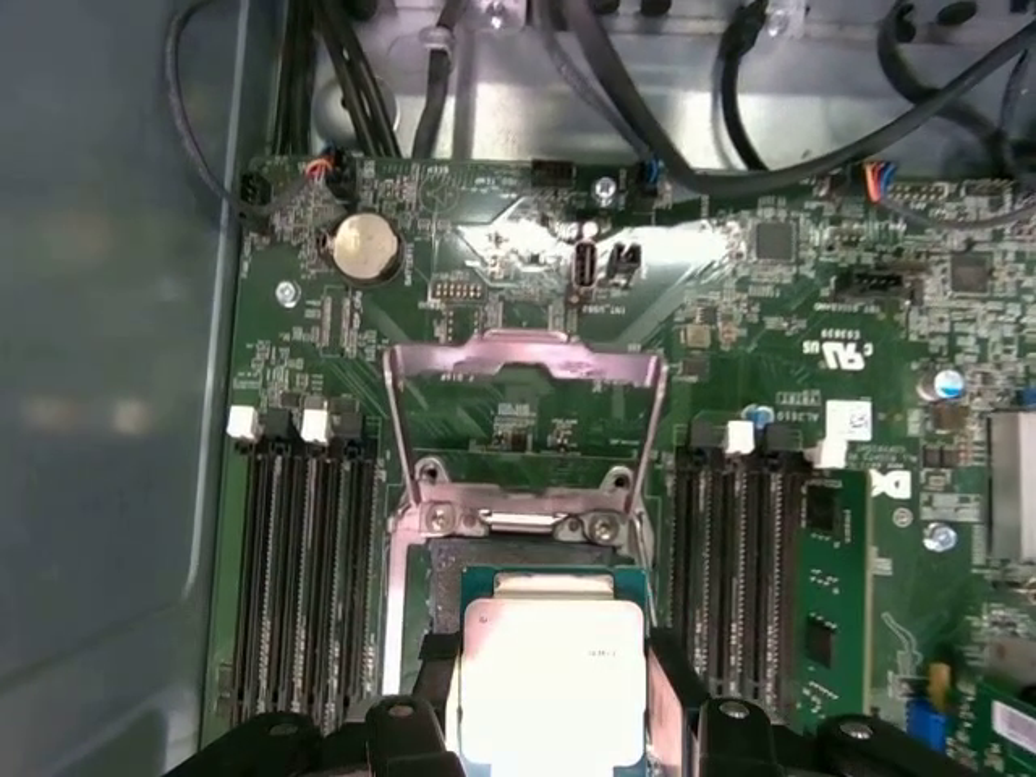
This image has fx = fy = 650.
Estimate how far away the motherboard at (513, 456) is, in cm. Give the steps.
Actual span ≈ 22.3 cm
Opposite edges: (229, 444), (1023, 478)
Span in the image = √((1023 − 229)² + (478 − 444)²) = 795 px
Distance from the camera = focal length × actual span ÷ span in the image = 650 × 22.3 ÷ 795 = 18.2 cm
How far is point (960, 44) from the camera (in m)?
0.212
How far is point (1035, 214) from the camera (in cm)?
19.0
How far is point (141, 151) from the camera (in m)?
0.147
